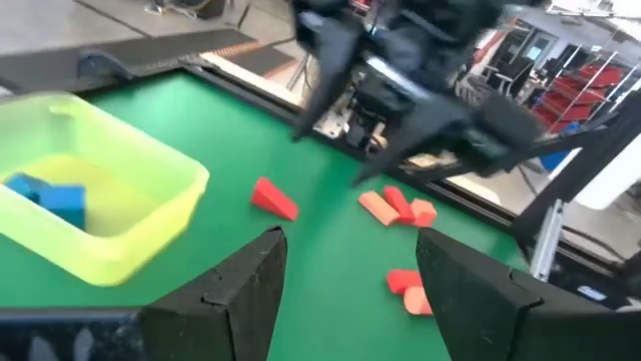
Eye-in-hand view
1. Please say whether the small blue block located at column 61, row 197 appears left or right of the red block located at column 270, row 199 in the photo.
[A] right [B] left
[B] left
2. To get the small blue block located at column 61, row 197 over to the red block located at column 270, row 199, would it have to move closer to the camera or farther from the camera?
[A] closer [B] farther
[B] farther
